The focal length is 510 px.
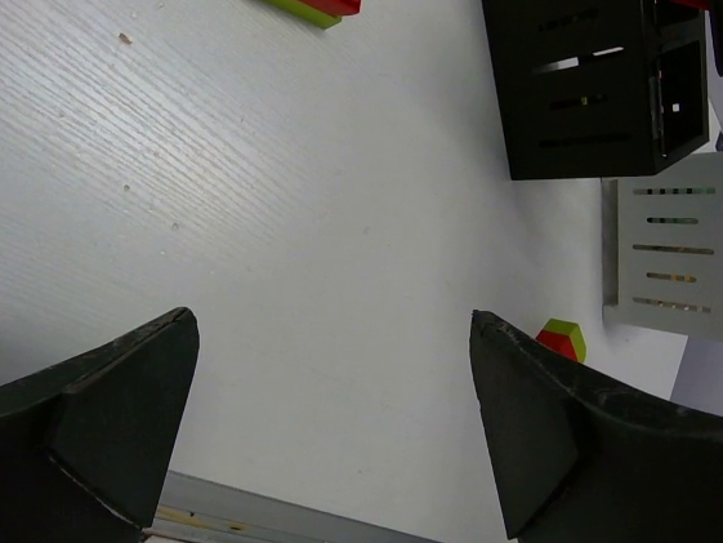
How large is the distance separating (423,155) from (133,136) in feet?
0.736

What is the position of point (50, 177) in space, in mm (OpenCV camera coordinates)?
(-160, -49, 255)

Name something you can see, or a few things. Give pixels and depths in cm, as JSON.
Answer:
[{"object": "black container", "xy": [584, 67], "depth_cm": 39.1}, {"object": "white container", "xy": [675, 259], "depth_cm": 54.3}]

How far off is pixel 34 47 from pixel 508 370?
0.888 ft

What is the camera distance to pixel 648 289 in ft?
1.879

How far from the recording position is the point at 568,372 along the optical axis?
0.096 meters

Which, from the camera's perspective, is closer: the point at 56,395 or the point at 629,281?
the point at 56,395

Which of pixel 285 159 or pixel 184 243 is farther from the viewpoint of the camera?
pixel 285 159

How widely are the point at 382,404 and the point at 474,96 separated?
27.6 centimetres

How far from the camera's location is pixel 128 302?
11.23 inches

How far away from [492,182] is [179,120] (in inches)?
11.36

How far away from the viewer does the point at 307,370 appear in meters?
0.366

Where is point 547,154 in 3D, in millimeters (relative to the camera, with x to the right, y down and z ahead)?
(163, -103, 445)

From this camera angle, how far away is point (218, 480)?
1.090 ft

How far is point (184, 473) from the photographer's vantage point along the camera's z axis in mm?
318

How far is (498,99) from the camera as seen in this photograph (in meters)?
0.461

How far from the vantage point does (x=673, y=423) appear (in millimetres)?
69

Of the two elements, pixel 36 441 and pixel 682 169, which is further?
pixel 682 169
